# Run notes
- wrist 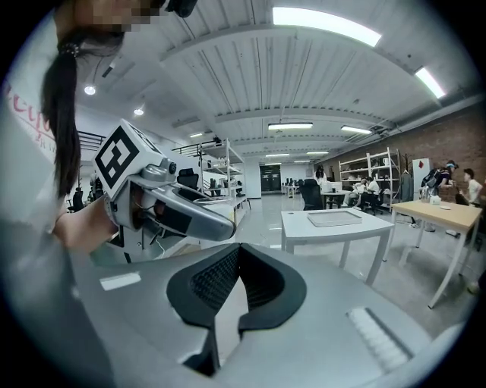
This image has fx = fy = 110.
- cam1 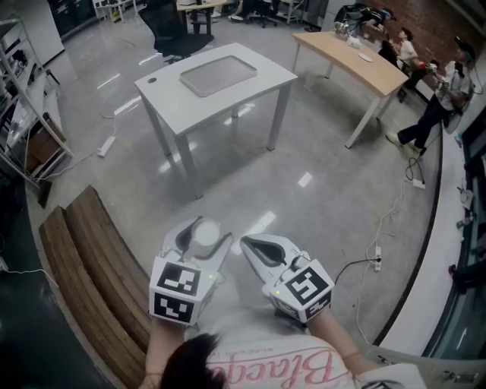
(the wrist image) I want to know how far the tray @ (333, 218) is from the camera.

About 0.69m.

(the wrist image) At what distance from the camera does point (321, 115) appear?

About 2.16m.

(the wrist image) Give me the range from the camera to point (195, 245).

About 1.50m.

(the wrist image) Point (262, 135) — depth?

About 3.90m.

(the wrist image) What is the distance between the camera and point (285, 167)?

About 5.19m.

